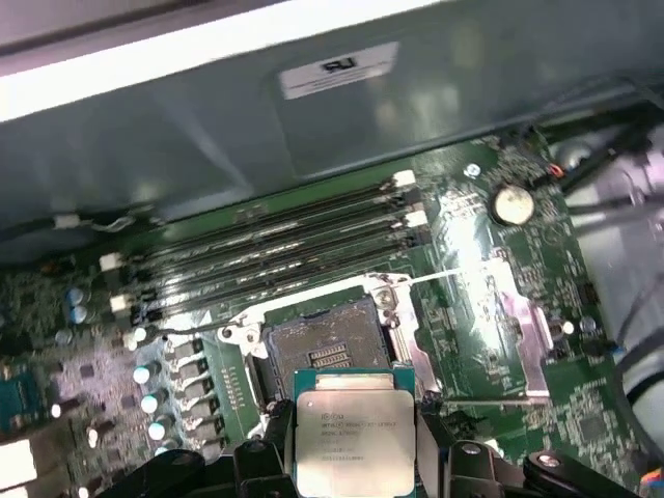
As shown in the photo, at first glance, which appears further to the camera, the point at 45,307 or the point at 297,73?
the point at 45,307

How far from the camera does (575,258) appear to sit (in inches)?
8.55

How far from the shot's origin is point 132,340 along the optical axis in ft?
0.686

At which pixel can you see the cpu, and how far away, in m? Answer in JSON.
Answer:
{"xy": [353, 441], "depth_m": 0.146}

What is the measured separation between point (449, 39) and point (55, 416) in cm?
23.9

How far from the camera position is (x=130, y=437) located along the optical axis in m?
0.210

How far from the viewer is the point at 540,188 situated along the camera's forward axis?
218mm

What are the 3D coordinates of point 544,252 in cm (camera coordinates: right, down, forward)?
(11.3, -0.1, 21.7)

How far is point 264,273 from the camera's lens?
214 millimetres

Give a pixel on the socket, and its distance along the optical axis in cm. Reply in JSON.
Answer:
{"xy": [327, 343], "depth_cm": 21.1}

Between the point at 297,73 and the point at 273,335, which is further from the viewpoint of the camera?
the point at 273,335

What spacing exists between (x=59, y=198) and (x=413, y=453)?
0.508 feet

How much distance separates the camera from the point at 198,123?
11.4cm

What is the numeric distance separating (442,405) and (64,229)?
195 mm

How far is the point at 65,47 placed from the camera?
0.065 meters

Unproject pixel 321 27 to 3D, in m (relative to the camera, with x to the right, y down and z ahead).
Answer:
(-0.002, -0.037, 0.067)

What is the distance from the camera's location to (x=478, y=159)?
0.717 ft

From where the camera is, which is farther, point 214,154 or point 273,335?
point 273,335

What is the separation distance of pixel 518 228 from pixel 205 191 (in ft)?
0.524
